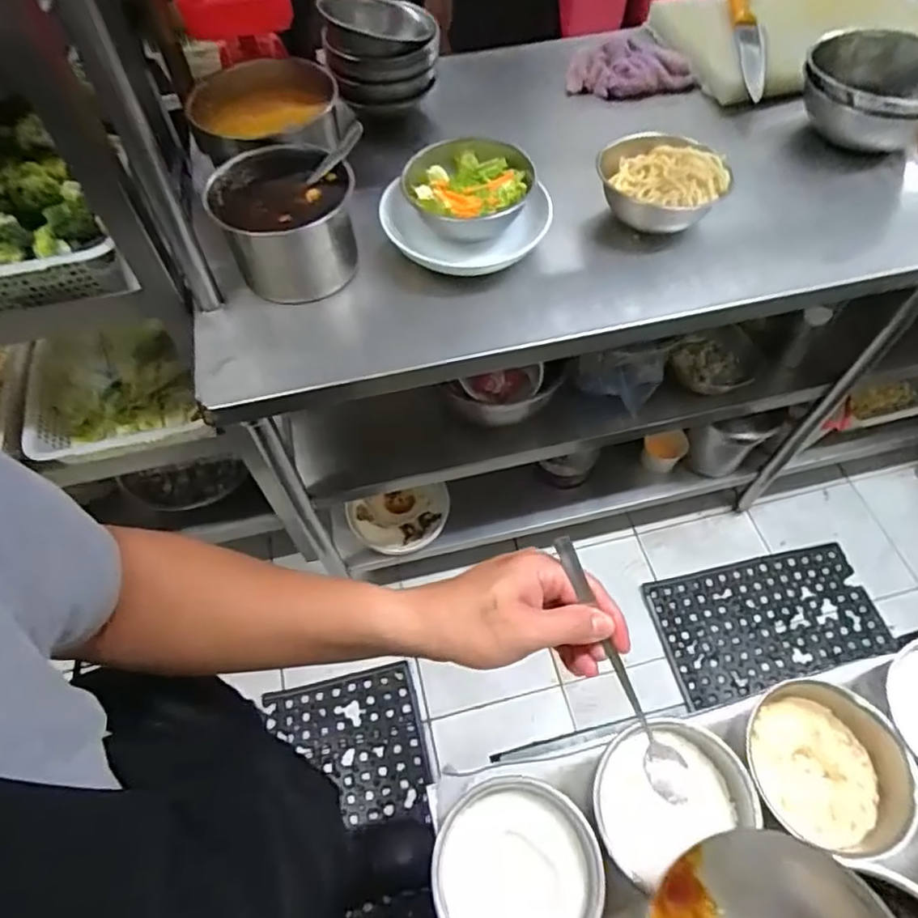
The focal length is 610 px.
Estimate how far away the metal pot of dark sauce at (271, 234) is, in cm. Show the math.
Edges: (280, 144), (280, 303)
True size ≈ 20.7 cm
Size in pixels = 303 - 144 = 159 px
Depth = focal length · true size / size in pixels = 610 · 20.7 / 159 = 79.4 cm
